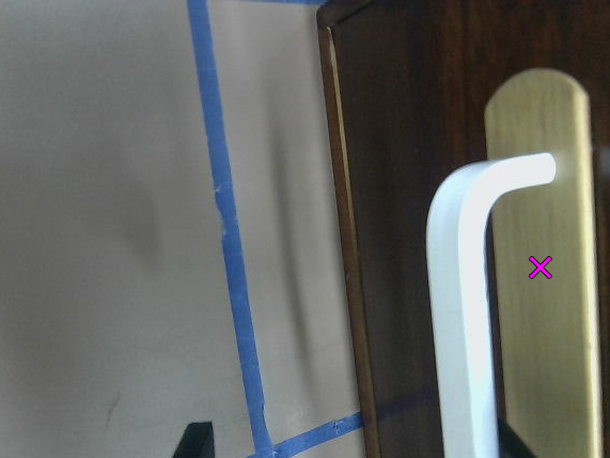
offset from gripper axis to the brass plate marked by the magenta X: 5.9 cm right; 5.6 cm up
